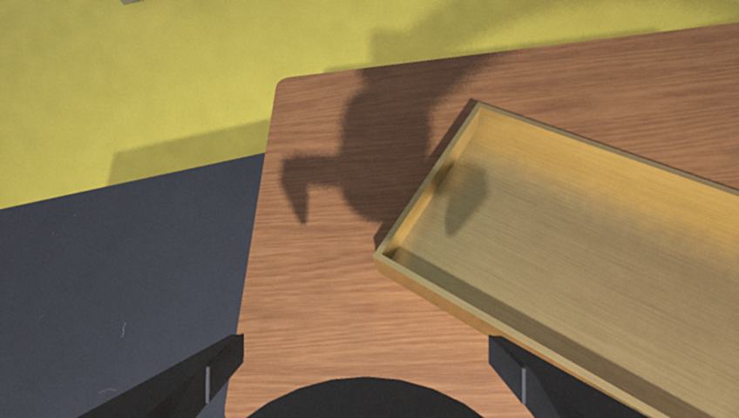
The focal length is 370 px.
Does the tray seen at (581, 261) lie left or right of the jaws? right
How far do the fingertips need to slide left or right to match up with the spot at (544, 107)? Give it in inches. 7in to the right
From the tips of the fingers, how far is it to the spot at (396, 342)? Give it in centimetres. 13cm
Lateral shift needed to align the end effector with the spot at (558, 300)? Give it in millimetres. 140mm to the right
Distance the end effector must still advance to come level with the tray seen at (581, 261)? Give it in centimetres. 13cm
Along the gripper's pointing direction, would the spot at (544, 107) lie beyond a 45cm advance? no
